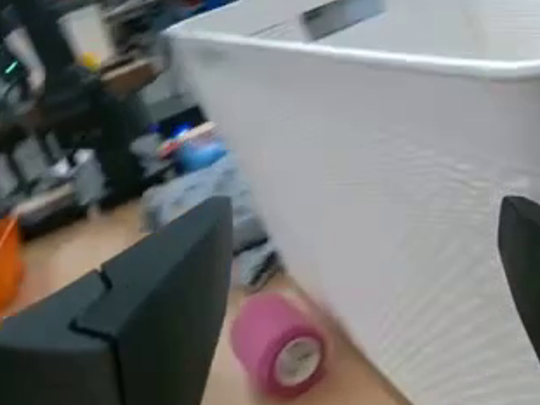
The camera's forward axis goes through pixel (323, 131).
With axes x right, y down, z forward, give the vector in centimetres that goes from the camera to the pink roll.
[-2.6, 12.7, 33.0]
